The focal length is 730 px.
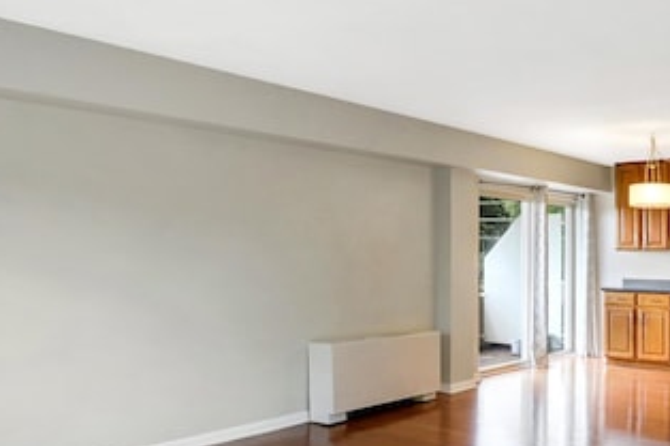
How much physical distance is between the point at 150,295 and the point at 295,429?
60.9 inches

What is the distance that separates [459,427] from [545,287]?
3245mm

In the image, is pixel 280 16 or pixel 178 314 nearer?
pixel 280 16

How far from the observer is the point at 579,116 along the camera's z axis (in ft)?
18.7

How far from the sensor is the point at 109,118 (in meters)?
4.65

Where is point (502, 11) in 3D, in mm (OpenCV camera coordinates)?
(790, -988, 3381)

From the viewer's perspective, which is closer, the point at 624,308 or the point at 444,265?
the point at 444,265

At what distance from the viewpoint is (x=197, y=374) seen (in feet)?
16.6

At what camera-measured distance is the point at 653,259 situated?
28.1 feet

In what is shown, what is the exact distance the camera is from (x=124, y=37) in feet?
13.4

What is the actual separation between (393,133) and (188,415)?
261cm

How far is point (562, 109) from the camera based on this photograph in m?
5.50

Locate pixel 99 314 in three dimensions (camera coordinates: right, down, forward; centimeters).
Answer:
(-139, 55, 459)

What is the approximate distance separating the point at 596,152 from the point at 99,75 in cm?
538

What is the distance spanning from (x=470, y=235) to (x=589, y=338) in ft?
9.65

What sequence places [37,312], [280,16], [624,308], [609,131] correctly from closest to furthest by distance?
[280,16] → [37,312] → [609,131] → [624,308]

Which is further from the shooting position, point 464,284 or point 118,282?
point 464,284

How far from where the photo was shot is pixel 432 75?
4.63 metres

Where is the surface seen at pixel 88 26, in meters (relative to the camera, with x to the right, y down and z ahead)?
(-1.22, -0.99, 3.93)

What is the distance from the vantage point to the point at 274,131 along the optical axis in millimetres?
5059

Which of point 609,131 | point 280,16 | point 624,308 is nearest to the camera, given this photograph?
point 280,16

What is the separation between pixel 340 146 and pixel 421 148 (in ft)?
2.99

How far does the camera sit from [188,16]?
3.68m
